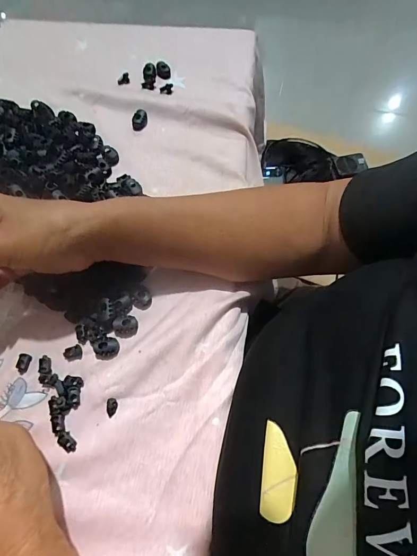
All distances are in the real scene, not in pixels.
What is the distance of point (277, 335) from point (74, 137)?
12.46 inches

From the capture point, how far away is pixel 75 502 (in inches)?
10.58

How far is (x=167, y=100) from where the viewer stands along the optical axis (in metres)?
0.434

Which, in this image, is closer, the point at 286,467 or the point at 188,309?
the point at 286,467

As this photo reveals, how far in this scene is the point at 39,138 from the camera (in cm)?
38.3

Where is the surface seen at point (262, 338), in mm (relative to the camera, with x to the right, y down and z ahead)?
(49, 55, 315)

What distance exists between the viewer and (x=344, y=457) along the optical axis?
0.603 ft

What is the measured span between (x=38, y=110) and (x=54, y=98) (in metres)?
0.033

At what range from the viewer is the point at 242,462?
299 mm

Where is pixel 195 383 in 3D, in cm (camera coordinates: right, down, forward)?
(-1.1, 9.3, 30.2)

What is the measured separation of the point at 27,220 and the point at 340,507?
0.272m

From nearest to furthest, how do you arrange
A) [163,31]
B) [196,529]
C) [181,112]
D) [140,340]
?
[196,529] → [140,340] → [181,112] → [163,31]

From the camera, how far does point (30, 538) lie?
0.689 ft

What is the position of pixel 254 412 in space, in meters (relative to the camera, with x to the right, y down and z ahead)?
(0.042, 0.122, 0.311)

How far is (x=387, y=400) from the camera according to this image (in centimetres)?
16.6

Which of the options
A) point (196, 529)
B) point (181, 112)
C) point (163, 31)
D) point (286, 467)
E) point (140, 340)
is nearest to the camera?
point (286, 467)

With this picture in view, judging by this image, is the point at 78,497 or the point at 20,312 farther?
the point at 20,312

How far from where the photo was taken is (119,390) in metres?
0.300

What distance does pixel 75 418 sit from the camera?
0.294m

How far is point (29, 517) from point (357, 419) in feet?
0.685

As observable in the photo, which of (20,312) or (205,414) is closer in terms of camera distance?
(205,414)

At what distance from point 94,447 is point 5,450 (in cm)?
6.9

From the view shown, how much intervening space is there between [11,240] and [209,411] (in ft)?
0.677
